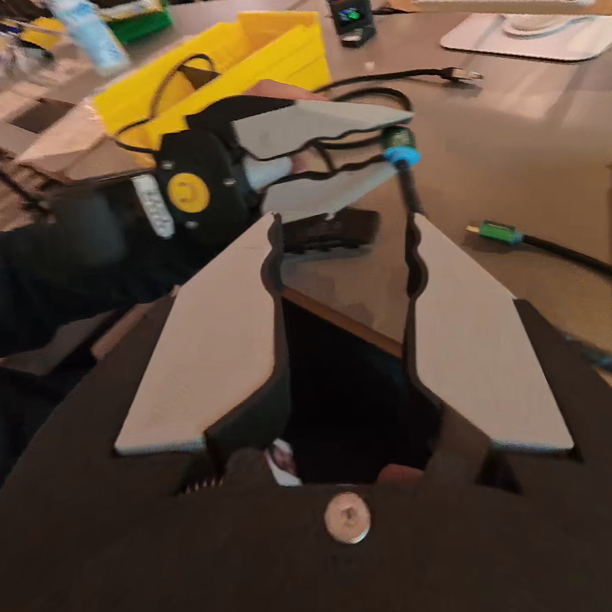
Which is the closer of the two, the spot at (486, 242) or the spot at (59, 4)? Answer in a sentence.
=> Comparing the spot at (486, 242) and the spot at (59, 4), the smaller distance from the camera belongs to the spot at (486, 242).
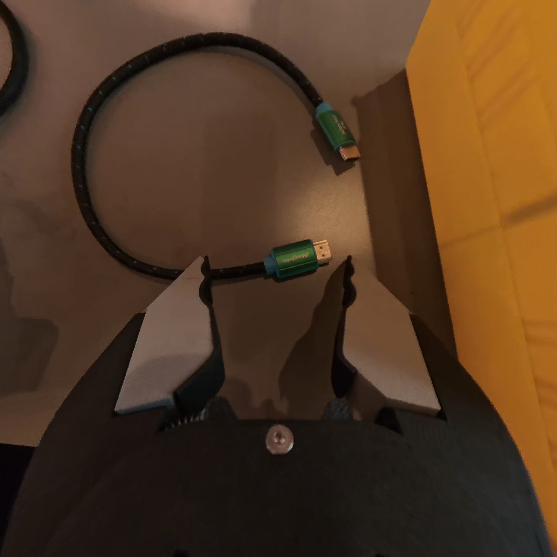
Which is the closer of the two, the spot at (177, 126) or the spot at (504, 98)? Answer in a sentence.
=> Comparing the spot at (177, 126) and the spot at (504, 98), the smaller distance from the camera belongs to the spot at (504, 98).
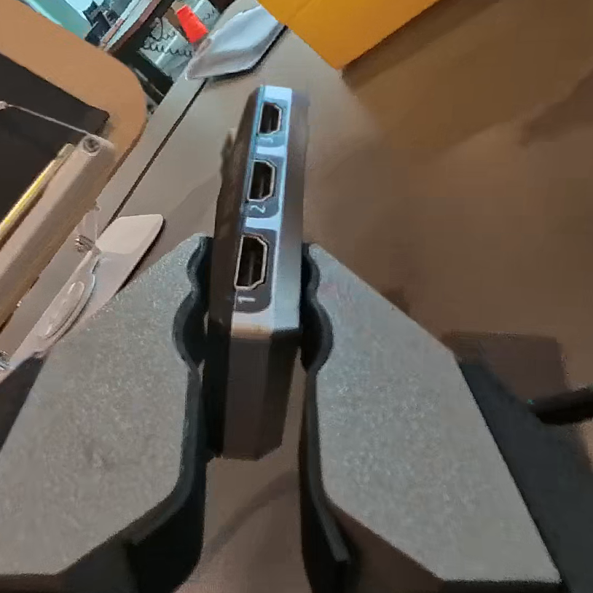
Which is the closer of the two, the spot at (28, 237) or the spot at (321, 521)? Answer in a sentence.
=> Comparing the spot at (28, 237) and the spot at (321, 521), the smaller distance from the camera belongs to the spot at (321, 521).
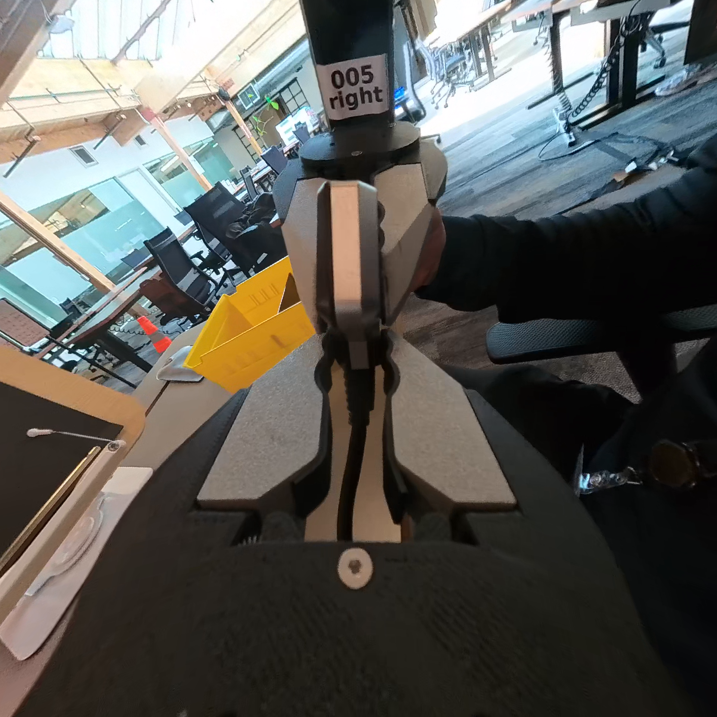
Which is the closer of the two, the spot at (278, 275) or the spot at (617, 321)? Answer in a sentence.
=> Comparing the spot at (278, 275) and the spot at (617, 321), the smaller distance from the camera belongs to the spot at (617, 321).
